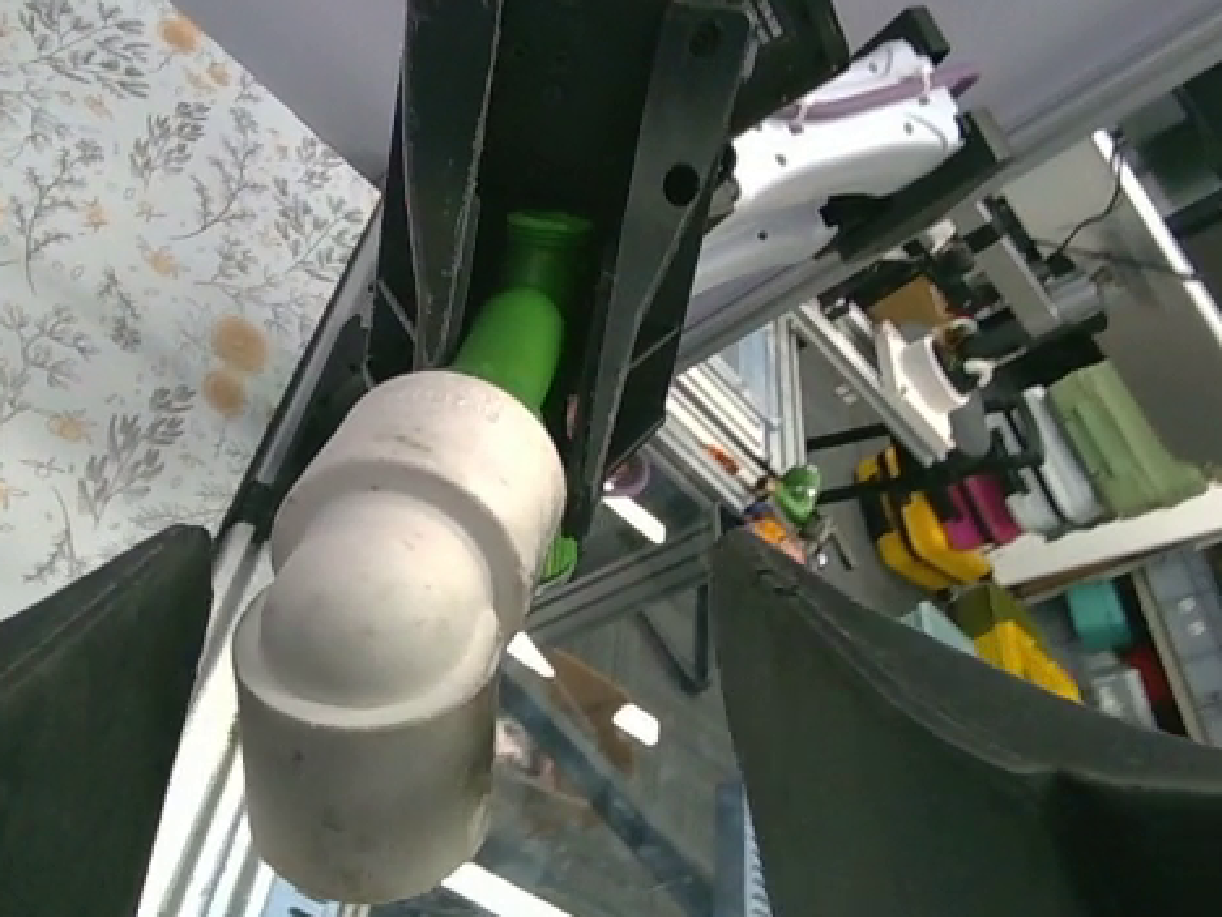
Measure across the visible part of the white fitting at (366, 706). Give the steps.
Real span ≈ 7.1 cm
Opposite edges: (321, 897), (446, 374)
Apparent span = sqrt((446 - 321)^2 + (897 - 374)^2) = 538 px
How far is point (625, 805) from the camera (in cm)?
68.2
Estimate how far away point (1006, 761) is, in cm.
6.5
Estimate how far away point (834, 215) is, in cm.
55.6
